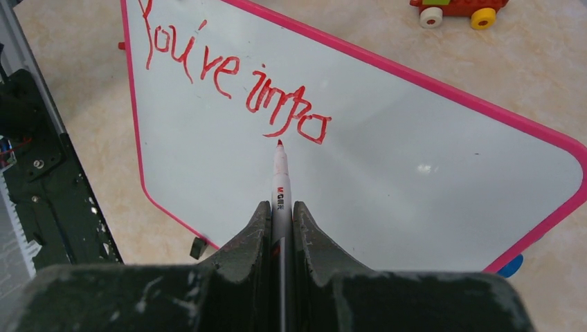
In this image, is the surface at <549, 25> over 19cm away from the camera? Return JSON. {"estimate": true}
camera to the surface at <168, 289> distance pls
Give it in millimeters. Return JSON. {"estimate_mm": 33}
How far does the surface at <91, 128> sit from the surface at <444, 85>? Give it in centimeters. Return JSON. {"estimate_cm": 50.9}
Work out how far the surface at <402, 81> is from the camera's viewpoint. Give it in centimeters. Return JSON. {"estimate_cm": 17.4}
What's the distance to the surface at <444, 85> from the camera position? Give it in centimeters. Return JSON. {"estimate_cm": 16.6}
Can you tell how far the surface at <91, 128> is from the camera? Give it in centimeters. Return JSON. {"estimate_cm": 47.2}
